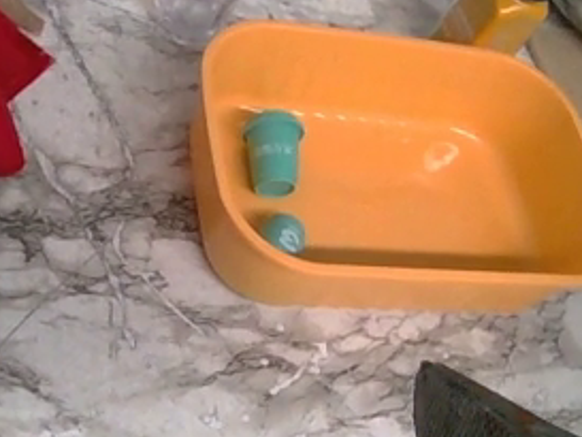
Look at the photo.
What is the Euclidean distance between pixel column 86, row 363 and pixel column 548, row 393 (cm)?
27.3 centimeters
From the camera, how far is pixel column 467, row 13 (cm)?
56.8 centimeters
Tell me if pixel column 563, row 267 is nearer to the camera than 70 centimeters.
yes
